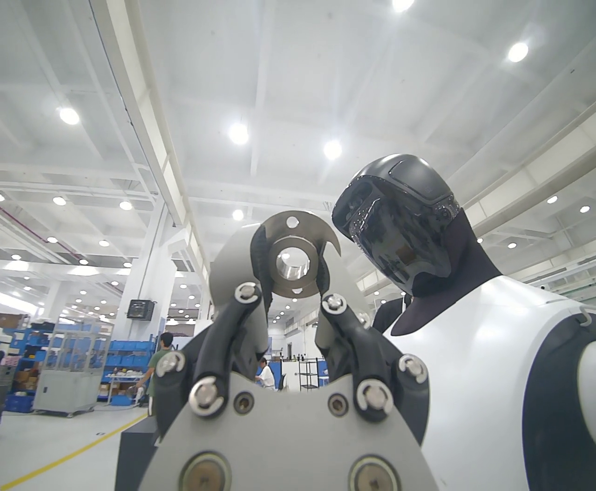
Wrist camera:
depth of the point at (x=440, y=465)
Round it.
7 inches
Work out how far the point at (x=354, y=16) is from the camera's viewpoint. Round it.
113 inches
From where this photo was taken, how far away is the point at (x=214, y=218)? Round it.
249 inches
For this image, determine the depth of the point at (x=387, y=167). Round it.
13 inches
